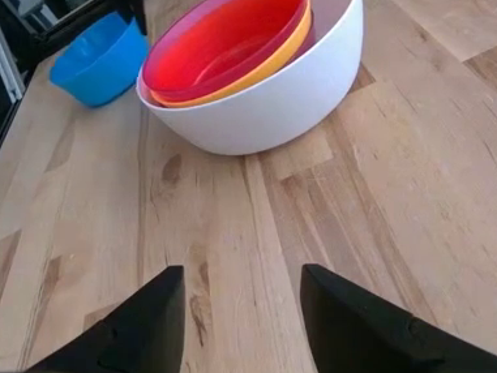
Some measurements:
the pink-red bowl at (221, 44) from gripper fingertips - 272 mm
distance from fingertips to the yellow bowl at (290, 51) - 172 mm
